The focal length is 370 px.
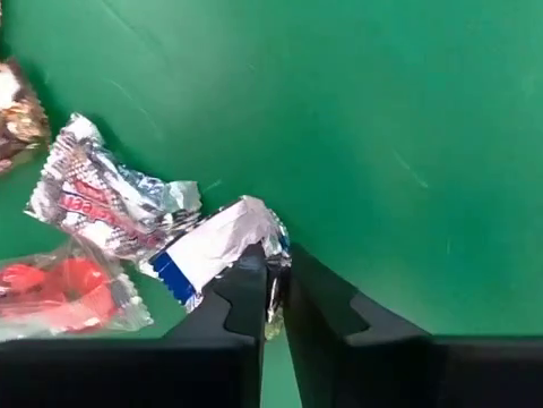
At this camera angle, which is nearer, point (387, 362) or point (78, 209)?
point (387, 362)

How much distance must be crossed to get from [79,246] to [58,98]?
47 mm

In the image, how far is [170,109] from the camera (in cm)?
10.8

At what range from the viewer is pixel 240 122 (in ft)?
0.352

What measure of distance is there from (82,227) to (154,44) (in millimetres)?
59

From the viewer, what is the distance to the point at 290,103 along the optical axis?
0.346ft

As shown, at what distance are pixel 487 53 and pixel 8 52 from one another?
137 mm

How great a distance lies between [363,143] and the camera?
0.348 ft

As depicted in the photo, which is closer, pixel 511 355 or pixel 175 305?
pixel 511 355

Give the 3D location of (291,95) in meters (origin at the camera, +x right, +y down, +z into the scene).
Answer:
(0.005, -0.031, 0.105)

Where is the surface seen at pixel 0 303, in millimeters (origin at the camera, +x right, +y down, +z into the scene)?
(-94, 34, 120)

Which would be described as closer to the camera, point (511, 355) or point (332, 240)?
point (511, 355)

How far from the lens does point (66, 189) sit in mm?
106

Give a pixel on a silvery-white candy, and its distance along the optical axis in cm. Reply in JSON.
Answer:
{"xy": [213, 247], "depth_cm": 10.3}

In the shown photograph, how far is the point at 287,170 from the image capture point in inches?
4.28

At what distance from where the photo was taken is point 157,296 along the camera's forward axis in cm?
11.8

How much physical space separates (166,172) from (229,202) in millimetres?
21

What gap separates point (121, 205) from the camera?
103 millimetres
